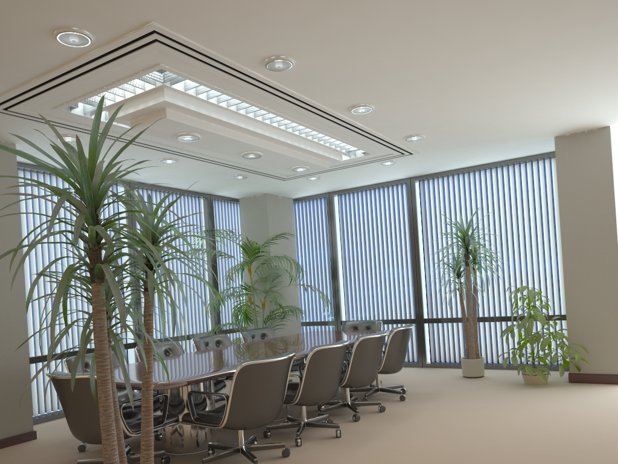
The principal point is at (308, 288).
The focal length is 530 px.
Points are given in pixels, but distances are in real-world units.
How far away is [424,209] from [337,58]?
4.92 m

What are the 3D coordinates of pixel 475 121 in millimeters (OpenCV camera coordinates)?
(1794, -1800, 5744)

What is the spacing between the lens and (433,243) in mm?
8501

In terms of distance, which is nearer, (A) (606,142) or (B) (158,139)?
(B) (158,139)

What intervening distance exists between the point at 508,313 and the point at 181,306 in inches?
195

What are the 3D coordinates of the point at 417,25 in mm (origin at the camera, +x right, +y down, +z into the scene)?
(720, -1740, 3517)

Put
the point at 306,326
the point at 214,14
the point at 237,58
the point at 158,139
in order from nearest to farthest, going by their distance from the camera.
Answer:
the point at 214,14, the point at 237,58, the point at 158,139, the point at 306,326

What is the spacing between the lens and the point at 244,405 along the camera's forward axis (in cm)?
393

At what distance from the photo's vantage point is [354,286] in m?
9.29

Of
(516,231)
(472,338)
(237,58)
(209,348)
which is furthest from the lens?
(516,231)

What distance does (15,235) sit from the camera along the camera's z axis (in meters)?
5.43

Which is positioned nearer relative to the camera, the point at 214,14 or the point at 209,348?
the point at 214,14

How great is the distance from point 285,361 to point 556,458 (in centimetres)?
211

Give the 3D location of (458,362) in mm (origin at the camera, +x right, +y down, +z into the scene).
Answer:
(2339, 1160, 8335)

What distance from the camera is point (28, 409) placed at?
214 inches

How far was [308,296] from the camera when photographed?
9.82 metres

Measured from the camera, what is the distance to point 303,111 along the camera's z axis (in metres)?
5.02

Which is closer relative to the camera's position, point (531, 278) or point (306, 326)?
point (531, 278)

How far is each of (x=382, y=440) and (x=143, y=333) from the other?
306cm

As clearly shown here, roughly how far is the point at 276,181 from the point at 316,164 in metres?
1.81

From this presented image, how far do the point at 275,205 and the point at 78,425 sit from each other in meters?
5.98

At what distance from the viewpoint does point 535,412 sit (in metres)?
5.24

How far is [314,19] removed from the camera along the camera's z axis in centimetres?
336
